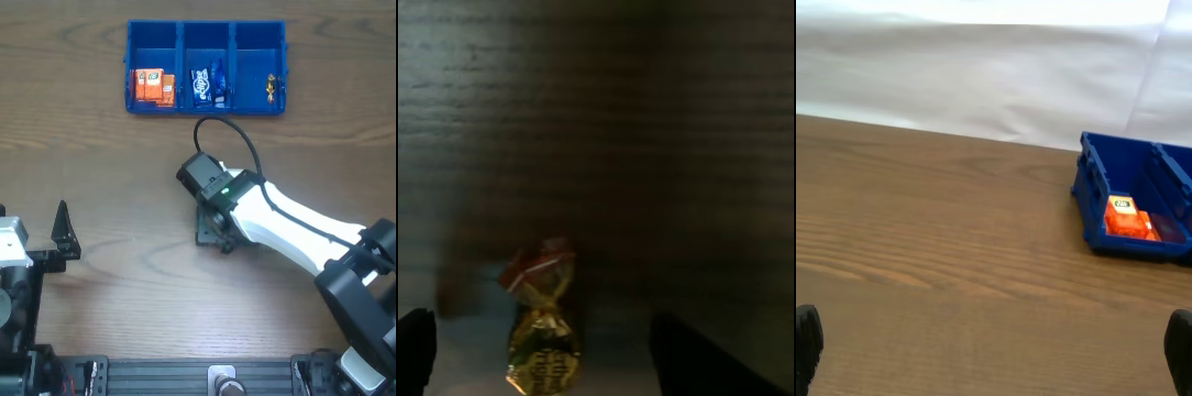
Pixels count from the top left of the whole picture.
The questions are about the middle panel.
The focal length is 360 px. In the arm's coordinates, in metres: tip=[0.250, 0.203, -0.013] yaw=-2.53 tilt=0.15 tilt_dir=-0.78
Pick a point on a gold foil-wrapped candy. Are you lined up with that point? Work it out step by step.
Gold foil-wrapped candy: pixel (541, 329)
Spot straight below the gripper: (549, 311)
Gap right in the image: about -0.001 m
Gap up in the image: about 0.000 m
Image right, in the arm's axes = (cos(yaw), sin(yaw)) = (cos(-2.53), sin(-2.53)) = (-0.819, -0.574)
Image up, in the arm's axes = (-sin(yaw), cos(yaw)) = (0.574, -0.819)
Move = gap right * image right + gap up * image up = -0.001 * (-0.819, -0.574) + 0.000 * (0.574, -0.819) = (0.001, 0.001) m
New position = tip + move = (0.250, 0.203) + (0.001, 0.001) = (0.251, 0.204) m
Length of the move = sqrt(0.001^2 + 0.001^2) = 0.001 m
Lined up (within 0.02 m)? 0.001 < 0.02, so yes
